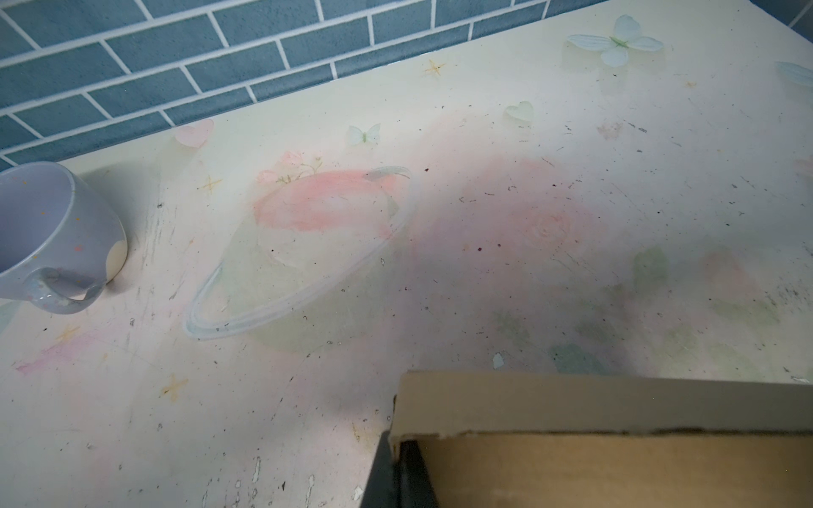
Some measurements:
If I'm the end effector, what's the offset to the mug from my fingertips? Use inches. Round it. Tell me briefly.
11in left, 0in up and 7in forward, gripper frame.
